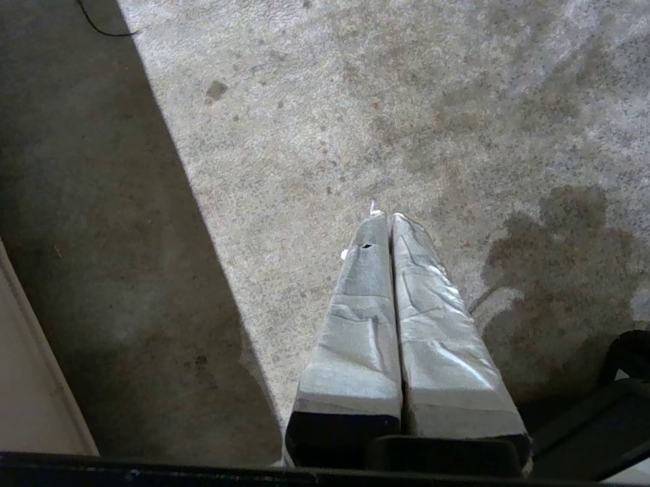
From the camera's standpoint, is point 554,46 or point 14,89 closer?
point 554,46

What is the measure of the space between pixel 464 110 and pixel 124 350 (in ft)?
1.650

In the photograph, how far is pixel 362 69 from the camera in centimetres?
48.5

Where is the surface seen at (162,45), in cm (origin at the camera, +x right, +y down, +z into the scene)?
(-18.1, -22.2, 50.1)

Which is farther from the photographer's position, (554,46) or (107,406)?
(107,406)

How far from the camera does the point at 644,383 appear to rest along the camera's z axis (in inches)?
12.93

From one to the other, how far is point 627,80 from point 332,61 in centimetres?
32.6

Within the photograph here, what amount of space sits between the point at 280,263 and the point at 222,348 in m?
0.132

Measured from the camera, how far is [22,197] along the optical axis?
539mm

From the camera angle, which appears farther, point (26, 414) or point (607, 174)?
point (607, 174)

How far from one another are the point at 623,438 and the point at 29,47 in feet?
2.266

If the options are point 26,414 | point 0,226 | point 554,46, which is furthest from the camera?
point 0,226

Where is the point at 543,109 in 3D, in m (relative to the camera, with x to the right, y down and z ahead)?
(0.243, -0.149, 0.474)

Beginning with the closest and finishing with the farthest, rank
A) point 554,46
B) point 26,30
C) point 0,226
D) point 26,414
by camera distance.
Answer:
1. point 26,414
2. point 554,46
3. point 26,30
4. point 0,226

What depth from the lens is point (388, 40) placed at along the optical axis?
478mm

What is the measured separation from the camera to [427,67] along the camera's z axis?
47.9cm

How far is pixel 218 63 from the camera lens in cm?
49.8

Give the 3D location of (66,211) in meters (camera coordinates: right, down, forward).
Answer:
(-0.309, -0.038, 0.537)

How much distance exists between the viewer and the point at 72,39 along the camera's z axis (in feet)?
1.667

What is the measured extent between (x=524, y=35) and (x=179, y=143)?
403mm

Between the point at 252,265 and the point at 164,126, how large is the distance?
190mm

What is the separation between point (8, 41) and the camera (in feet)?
1.688

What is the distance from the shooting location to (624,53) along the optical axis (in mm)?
458
